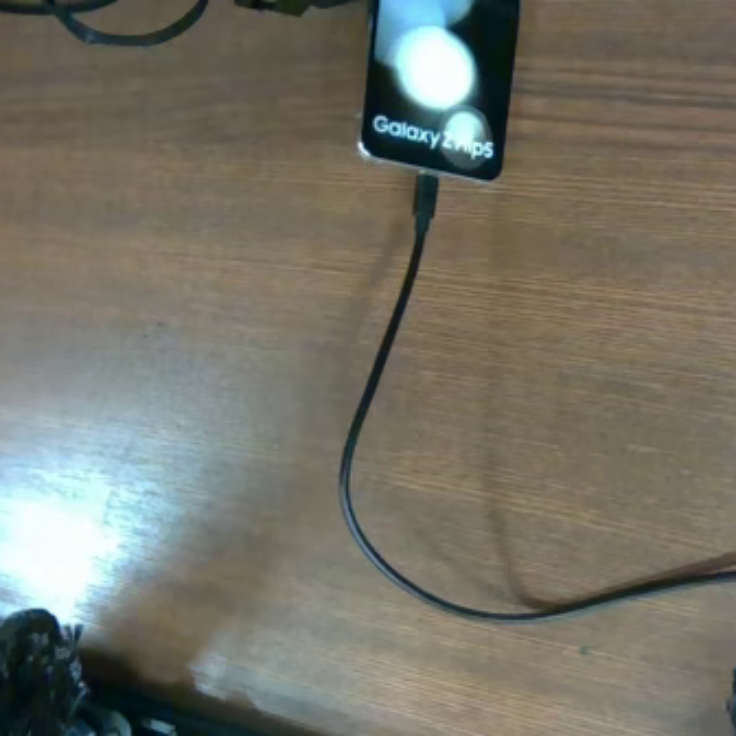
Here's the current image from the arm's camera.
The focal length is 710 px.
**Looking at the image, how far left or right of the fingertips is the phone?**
Right 0.3 inches.

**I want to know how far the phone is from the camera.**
13.3 inches.

